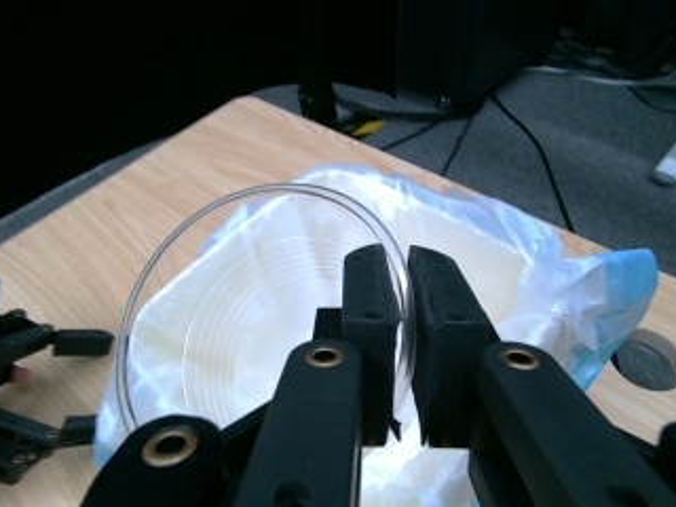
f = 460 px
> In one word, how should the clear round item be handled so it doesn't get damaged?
Gently
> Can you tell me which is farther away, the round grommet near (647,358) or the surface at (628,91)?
the surface at (628,91)
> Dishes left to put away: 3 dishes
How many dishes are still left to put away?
There are 3 dishes left to put away.
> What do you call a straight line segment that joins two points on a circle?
It is called a chord.
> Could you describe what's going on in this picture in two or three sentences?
A black gripper is holding the rim of a clear round dish or lid above a light wood table. Beneath it is a crumpled whitish plastic sheet or bag with bluish edges, and part of another black gripper shows at the left. Dark equipment and cables can be seen on the grey floor behind the table.
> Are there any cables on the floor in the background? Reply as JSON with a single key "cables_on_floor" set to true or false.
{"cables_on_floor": true}
